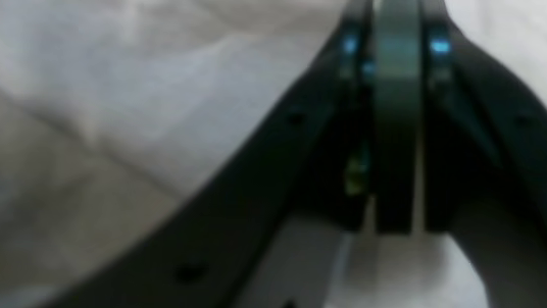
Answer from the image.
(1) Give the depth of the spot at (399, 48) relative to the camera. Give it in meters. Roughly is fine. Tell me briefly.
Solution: The camera sees the spot at (399, 48) at a depth of 0.09 meters.
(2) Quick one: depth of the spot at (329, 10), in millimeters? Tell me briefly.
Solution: From the viewpoint of this photo, the spot at (329, 10) is 122 millimeters away.
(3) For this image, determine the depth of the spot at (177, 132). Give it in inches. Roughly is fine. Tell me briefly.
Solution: The estimated depth of the spot at (177, 132) from the camera is 5 inches.
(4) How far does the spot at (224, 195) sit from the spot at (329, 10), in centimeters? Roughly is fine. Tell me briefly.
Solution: The Euclidean distance from the spot at (329, 10) to the spot at (224, 195) measures 6 centimeters.
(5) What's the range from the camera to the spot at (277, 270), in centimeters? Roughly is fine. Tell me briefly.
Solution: The spot at (277, 270) lies at roughly 7 centimeters from the camera.
